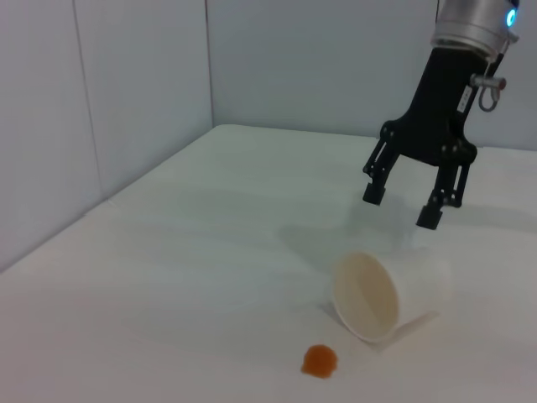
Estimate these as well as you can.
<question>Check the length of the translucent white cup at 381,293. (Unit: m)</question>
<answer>0.106 metres</answer>
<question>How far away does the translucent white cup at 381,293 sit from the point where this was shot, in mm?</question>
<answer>408 millimetres</answer>
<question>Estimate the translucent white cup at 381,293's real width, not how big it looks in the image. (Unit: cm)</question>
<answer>6.1 centimetres</answer>
